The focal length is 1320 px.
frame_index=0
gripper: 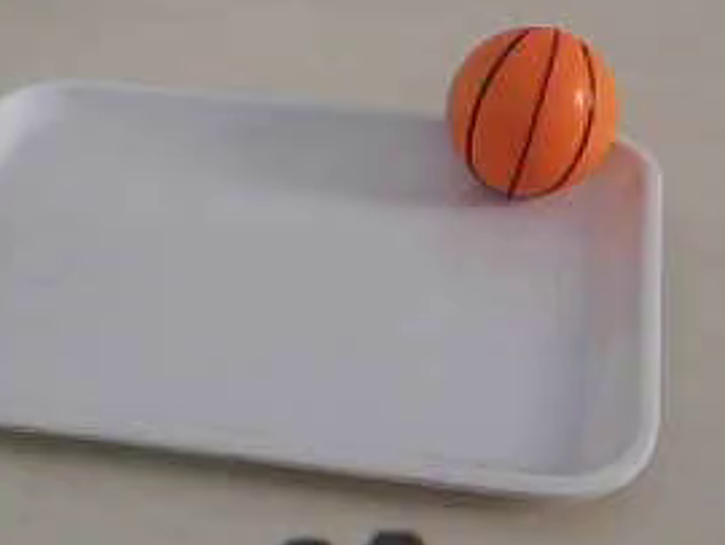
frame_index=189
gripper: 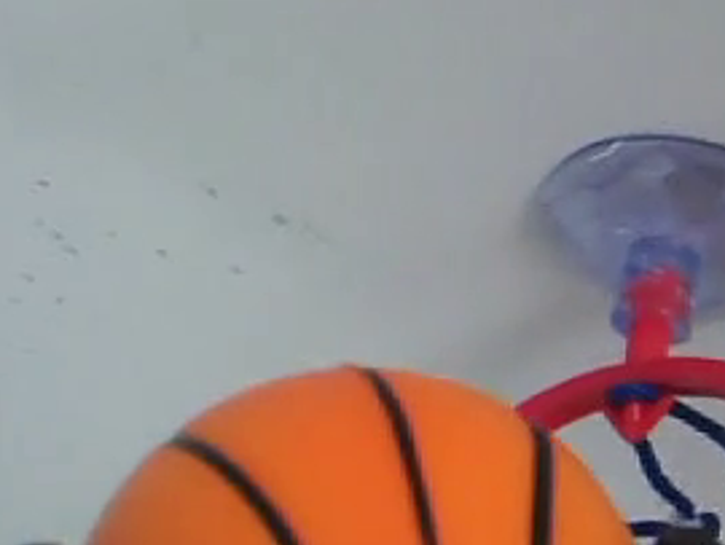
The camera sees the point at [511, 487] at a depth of 10.7 centimetres.
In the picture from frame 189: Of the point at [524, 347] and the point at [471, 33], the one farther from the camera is the point at [524, 347].
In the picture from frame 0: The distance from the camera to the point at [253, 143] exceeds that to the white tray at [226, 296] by 7.8 centimetres.
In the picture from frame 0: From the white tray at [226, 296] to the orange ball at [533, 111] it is 11.9 centimetres.
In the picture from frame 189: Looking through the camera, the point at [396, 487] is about 10.4 centimetres away.
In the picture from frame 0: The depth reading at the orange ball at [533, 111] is 44.3 centimetres.
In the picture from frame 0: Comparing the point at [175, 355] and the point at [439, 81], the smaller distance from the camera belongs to the point at [175, 355].
